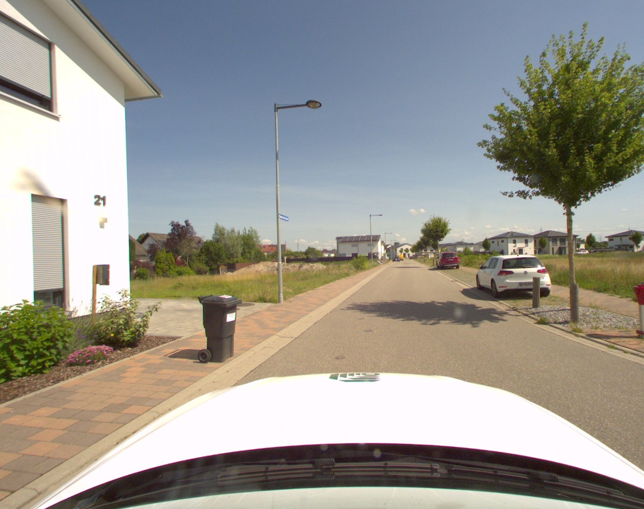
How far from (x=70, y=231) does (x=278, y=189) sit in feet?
17.5

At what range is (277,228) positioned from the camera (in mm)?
10235

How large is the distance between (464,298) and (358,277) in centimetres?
1138

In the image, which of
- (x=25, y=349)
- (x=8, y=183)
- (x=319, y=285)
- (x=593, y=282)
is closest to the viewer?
(x=25, y=349)

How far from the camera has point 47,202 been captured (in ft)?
21.5

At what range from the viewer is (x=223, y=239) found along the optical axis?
65.7 m

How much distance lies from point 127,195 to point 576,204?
11.0 metres

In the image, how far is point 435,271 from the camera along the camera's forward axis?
27.1 m

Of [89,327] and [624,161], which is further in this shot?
[624,161]

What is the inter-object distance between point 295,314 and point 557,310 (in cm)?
655

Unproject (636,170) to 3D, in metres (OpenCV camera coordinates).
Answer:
(6.64, -1.74, 5.89)

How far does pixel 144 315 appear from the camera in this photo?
5.60 m

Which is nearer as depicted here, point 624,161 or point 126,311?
point 126,311

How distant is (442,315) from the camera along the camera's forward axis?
7647mm

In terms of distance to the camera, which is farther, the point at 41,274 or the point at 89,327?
the point at 41,274

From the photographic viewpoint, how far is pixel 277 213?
10.2m

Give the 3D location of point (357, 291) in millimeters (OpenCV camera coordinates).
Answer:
(1612, 1586, 13292)

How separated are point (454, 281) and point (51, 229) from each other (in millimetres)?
16988

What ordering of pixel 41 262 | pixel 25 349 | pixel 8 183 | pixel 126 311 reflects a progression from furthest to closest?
pixel 41 262
pixel 8 183
pixel 126 311
pixel 25 349

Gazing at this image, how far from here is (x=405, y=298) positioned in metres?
10.8

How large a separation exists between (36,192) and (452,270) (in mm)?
26581

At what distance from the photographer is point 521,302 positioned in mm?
8961

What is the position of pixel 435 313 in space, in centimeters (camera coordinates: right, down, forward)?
(305, 156, 796)
